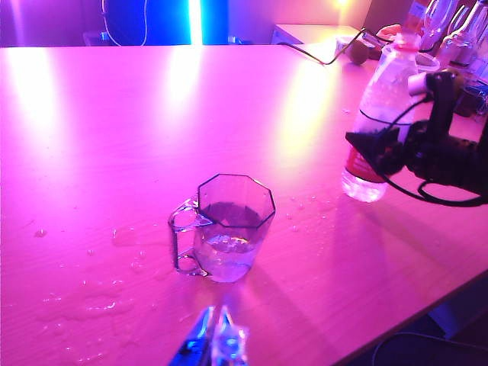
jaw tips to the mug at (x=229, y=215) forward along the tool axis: 10.2 inches.
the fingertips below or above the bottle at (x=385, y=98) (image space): Below.
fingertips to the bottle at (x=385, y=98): 16.2 inches.
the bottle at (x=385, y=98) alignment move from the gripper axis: Right: 6.9 inches and down: 1.5 inches.
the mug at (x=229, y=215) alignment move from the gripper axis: Left: 0.7 inches and down: 5.6 inches.
